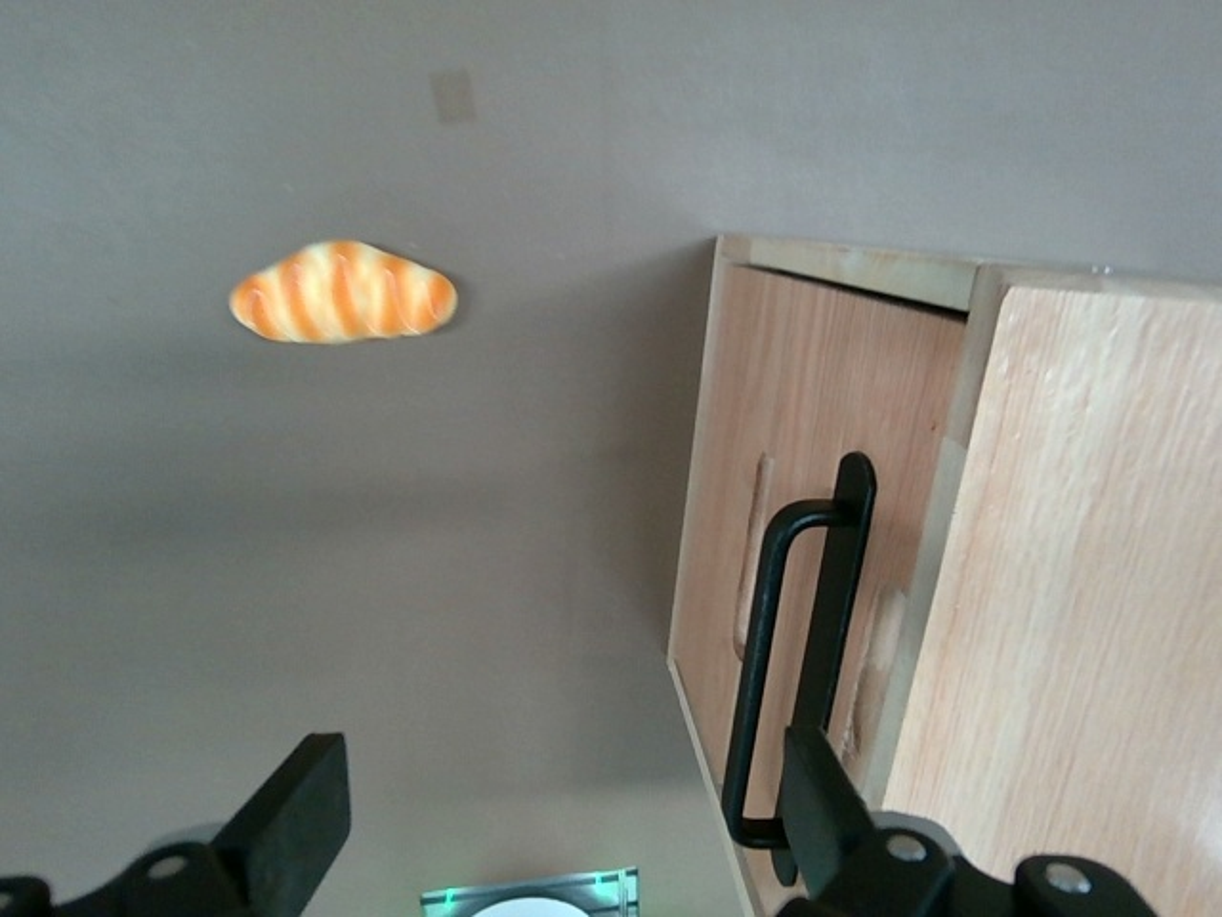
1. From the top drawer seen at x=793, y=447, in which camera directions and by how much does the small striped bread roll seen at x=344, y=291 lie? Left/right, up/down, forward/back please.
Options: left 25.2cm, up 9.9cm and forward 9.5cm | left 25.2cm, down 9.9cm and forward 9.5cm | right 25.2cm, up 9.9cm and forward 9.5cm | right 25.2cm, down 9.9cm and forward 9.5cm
left 25.2cm, up 9.9cm and forward 9.5cm
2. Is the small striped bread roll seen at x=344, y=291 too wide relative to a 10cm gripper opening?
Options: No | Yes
No
